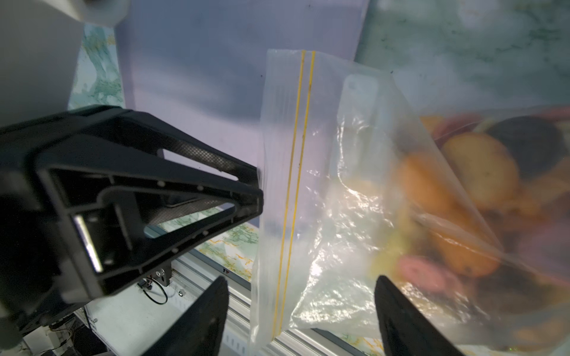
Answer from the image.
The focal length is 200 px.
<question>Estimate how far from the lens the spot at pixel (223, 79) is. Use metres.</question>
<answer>Roughly 0.196 metres.</answer>
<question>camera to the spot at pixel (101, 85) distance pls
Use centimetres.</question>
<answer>Roughly 28.8 centimetres.</answer>
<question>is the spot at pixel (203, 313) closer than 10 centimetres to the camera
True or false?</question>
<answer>True.</answer>
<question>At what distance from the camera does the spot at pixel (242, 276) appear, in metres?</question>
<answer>Roughly 0.264 metres.</answer>
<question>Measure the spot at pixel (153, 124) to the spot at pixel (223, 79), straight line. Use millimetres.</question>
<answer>Roughly 101 millimetres.</answer>
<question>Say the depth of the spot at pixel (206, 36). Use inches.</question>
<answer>Roughly 7.5 inches.</answer>
